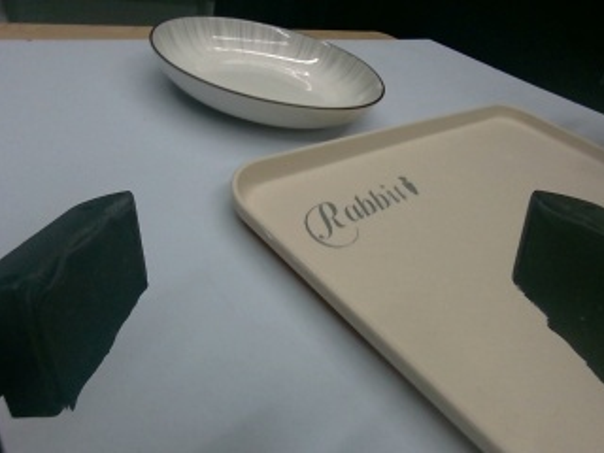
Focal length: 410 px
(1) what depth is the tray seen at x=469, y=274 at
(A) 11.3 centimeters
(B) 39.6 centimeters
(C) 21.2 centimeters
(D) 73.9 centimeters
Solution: C
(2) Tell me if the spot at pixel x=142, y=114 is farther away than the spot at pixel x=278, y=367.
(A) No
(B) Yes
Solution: B
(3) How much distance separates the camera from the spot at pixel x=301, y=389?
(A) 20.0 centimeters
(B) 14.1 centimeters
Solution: B
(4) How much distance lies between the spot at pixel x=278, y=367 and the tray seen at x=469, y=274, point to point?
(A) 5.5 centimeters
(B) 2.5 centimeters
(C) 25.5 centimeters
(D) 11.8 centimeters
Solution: D
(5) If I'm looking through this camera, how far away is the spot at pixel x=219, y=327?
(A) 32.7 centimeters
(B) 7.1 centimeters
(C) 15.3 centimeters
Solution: C
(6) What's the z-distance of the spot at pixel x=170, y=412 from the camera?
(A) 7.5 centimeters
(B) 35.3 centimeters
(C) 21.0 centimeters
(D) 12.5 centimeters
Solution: D
